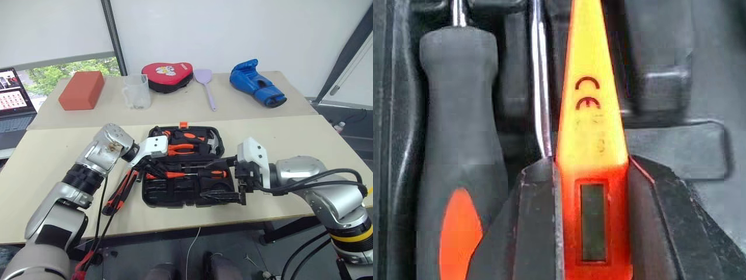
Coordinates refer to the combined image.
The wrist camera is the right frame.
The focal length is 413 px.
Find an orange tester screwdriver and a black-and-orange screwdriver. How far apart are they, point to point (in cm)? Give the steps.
Orange tester screwdriver: pixel (590, 159), depth ≈ 9.0 cm
Black-and-orange screwdriver: pixel (458, 211), depth ≈ 9.5 cm
Gap in the image plane ≈ 3.2 cm
Depth gap = 9.5 - 9.0 = 0.5 cm
Distance = sqrt(gap in the image plane^2 + depth gap^2) = sqrt(3.2^2 + 0.5^2) = 3.2 cm
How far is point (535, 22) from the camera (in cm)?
11.7
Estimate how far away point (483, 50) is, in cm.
10.8
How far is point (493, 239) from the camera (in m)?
0.07
